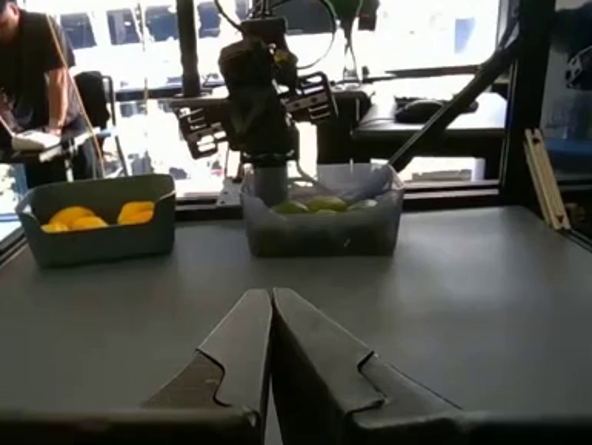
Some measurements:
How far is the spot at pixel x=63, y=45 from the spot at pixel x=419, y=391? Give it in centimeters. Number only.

262.1

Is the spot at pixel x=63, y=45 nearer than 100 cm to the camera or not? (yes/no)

No.

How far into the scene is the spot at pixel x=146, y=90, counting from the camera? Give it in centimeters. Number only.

300.9

